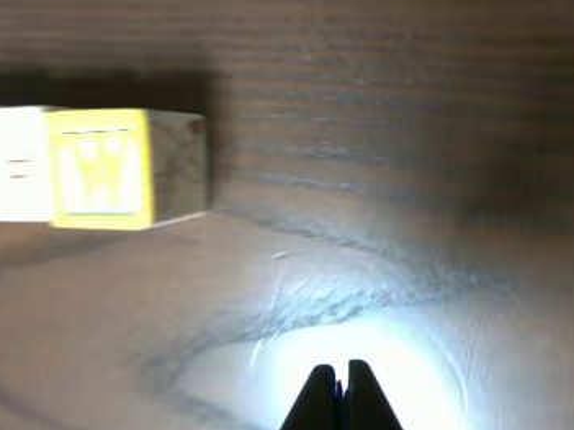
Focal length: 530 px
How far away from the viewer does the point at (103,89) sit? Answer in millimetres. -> Around 167 millimetres.
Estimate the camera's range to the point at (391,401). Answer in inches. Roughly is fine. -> Around 6 inches.
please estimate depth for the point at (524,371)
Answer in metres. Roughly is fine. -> Around 0.13 metres.
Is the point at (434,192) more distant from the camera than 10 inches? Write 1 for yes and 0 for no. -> 0
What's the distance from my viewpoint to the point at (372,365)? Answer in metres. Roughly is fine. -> Around 0.15 metres.
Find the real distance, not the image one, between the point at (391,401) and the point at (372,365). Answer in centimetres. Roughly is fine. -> Around 1 centimetre.
